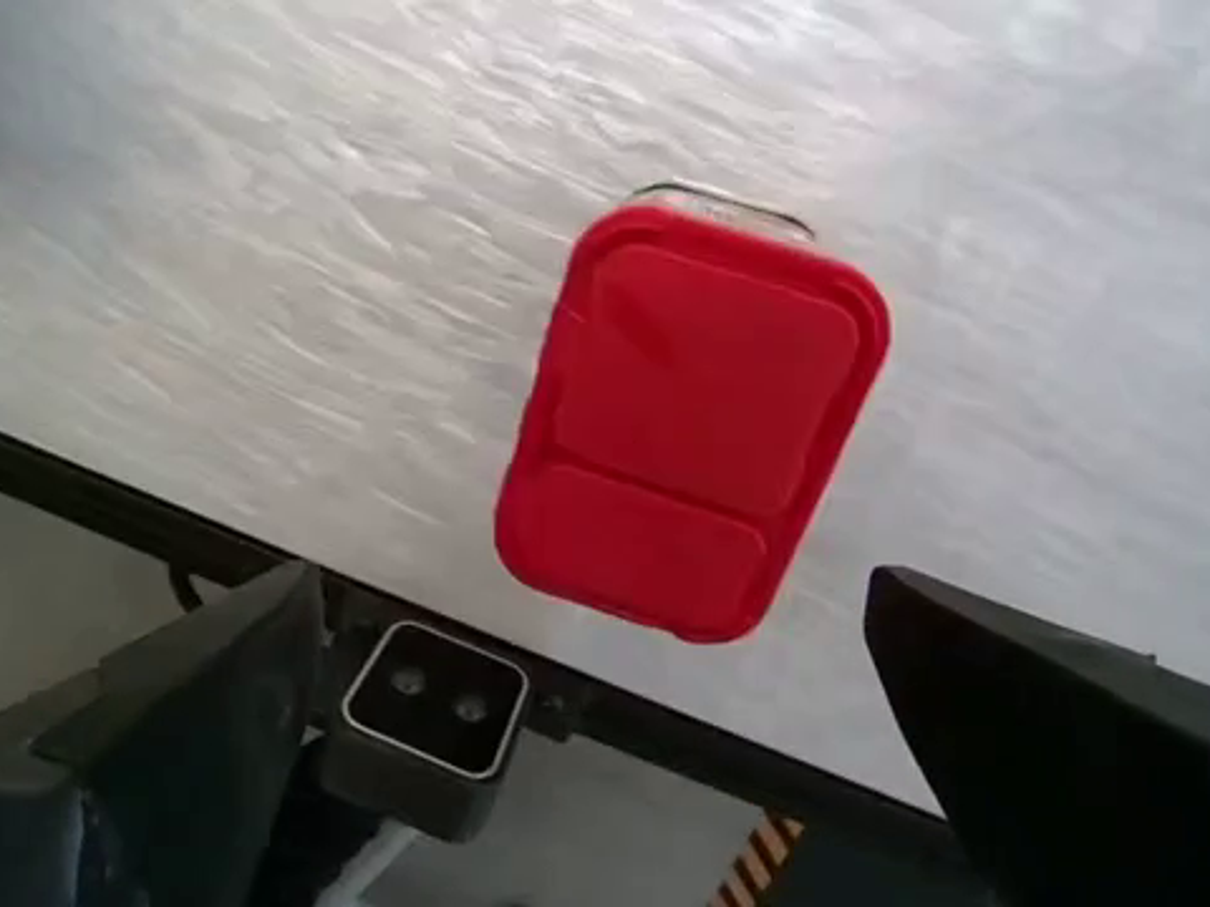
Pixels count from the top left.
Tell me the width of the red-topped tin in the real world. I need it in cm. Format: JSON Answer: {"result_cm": 4.7}
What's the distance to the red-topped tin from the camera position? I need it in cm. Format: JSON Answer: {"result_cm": 11.8}
